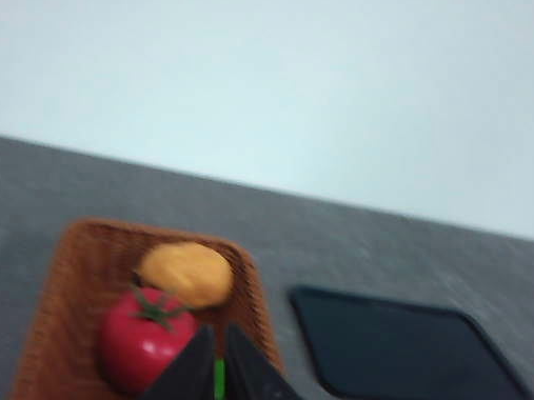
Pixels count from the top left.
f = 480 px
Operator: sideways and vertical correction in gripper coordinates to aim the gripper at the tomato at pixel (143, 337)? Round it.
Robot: 6 cm to the left; 14 cm down
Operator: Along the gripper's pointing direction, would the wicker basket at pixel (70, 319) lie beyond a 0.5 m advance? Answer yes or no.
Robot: no
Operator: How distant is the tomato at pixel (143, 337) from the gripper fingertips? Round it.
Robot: 25 cm
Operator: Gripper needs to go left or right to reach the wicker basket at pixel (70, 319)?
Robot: left
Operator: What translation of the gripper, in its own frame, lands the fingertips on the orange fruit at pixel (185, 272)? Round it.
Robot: 3 cm to the left; 13 cm down; 31 cm forward
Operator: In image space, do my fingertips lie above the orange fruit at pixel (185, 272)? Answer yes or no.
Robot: no
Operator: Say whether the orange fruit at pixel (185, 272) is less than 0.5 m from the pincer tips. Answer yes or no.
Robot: yes
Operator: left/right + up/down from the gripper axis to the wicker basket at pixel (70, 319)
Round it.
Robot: 13 cm to the left; 15 cm down
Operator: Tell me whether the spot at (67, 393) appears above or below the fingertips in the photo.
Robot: below
